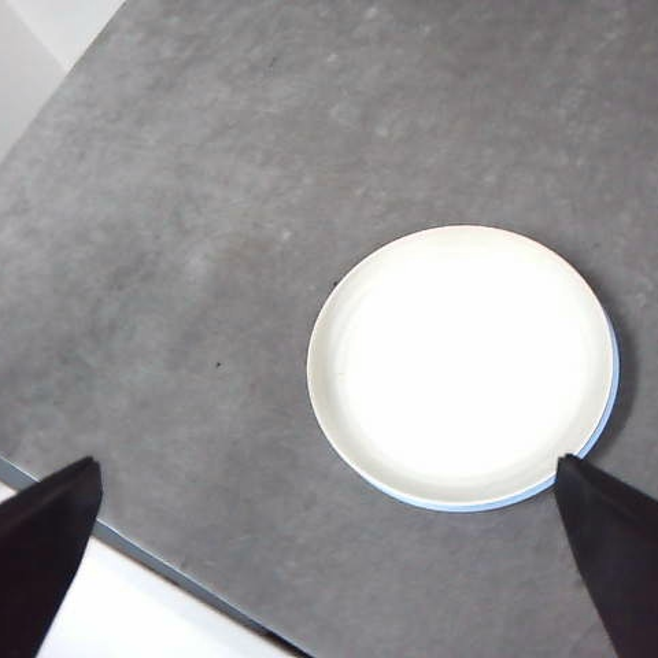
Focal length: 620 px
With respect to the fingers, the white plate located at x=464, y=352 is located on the right.
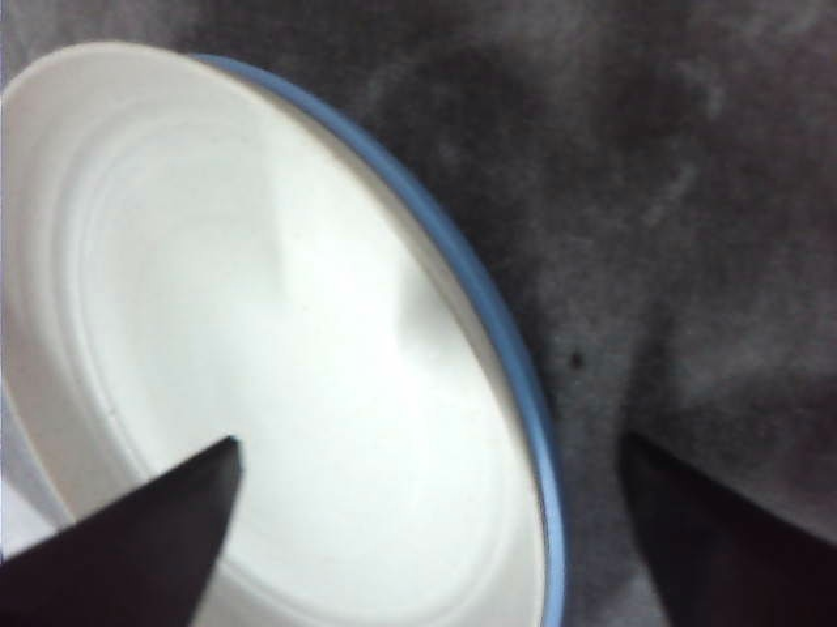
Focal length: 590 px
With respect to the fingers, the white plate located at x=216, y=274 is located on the left.
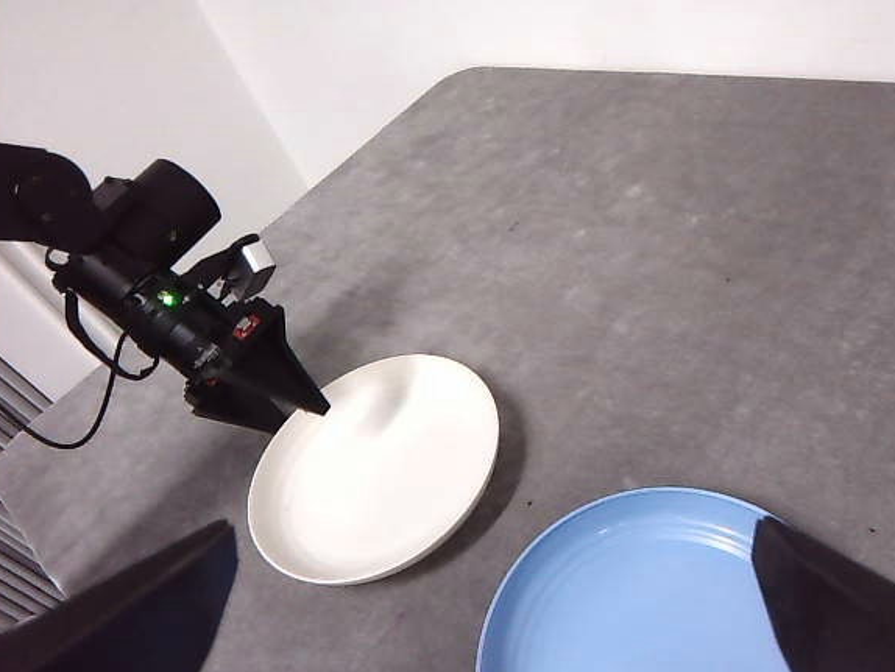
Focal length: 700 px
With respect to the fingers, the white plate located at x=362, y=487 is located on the left.
